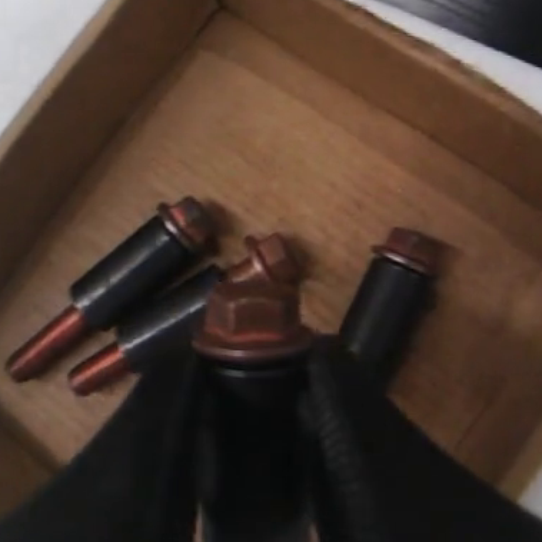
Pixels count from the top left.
### How wide must the gripper open to fit around the copper bolt near [252, 325]? Reply in plain English.
Looks like 1.5 cm.

### Say the depth of the box near [226, 82]. Reply in plain English.
Around 23.8 cm.

### If I'm looking through this camera, how far away is the copper bolt near [252, 325]? Reply in plain English.
Around 10.5 cm.

